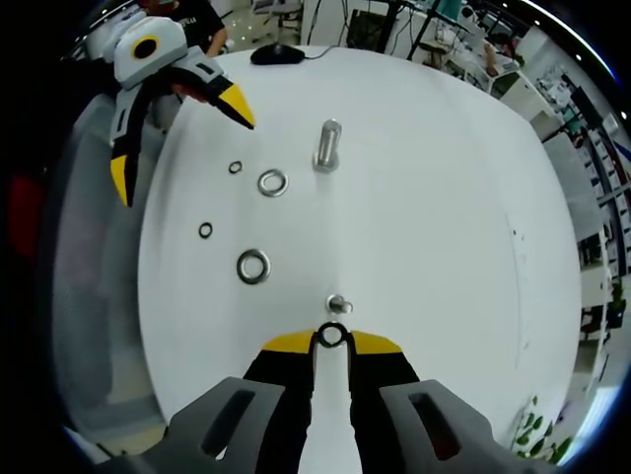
depth at pixel x=200, y=172: 8.8 in
pixel of the small bolt: x=339, y=304
d(pixel x=180, y=252, pixel x=355, y=227): 7.9 in
